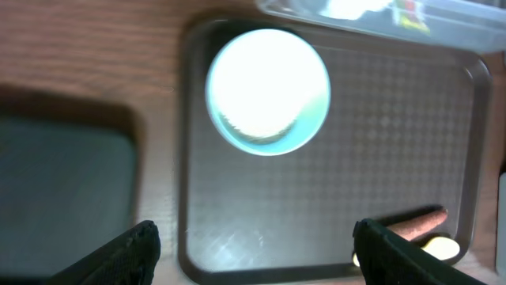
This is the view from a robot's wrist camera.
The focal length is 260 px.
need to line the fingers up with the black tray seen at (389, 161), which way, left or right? Right.
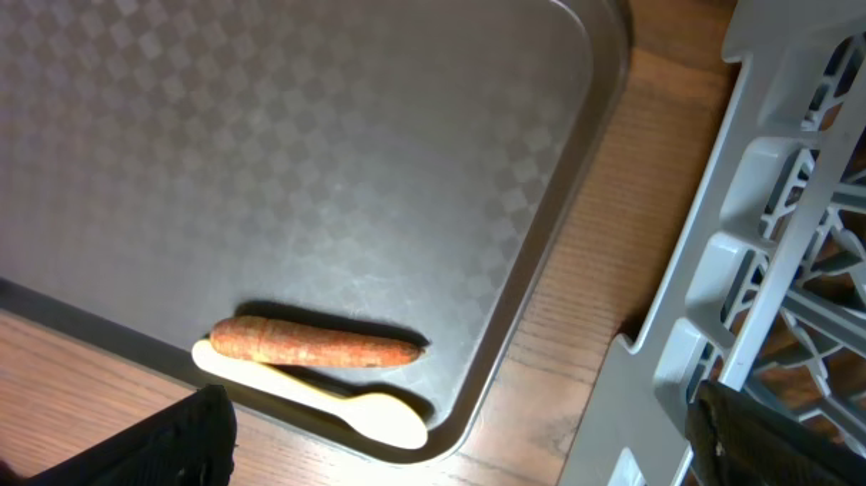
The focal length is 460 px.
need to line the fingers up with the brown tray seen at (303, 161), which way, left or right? Left.
